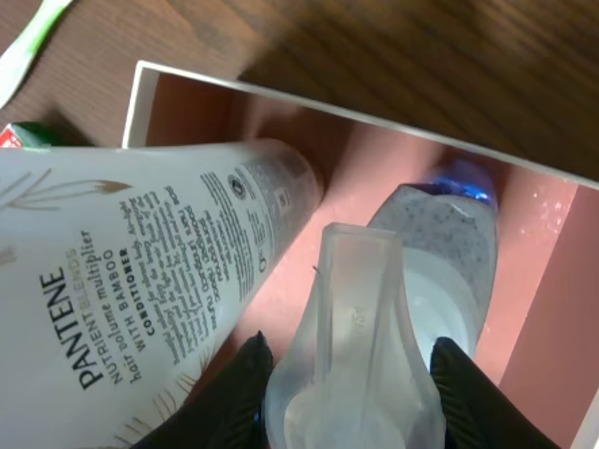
(1) quick check: the white tube left or right of the tool tip
Solution: left
(2) State the up/down offset of the white tube from the gripper's pointing line in the gripper's frame. Round it.
Solution: up 3 centimeters
